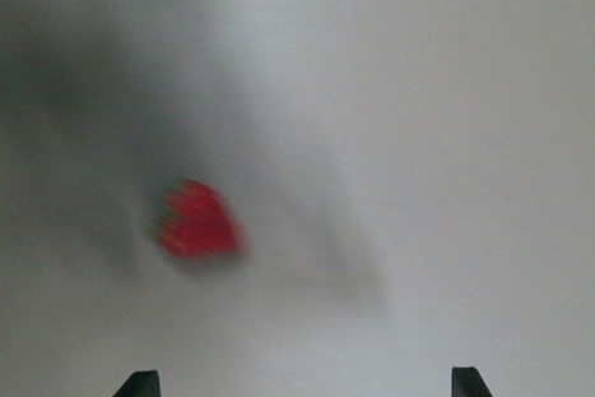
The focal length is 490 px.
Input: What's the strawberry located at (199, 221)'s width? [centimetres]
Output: 3.0
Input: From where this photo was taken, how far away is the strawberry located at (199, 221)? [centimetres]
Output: 20.8
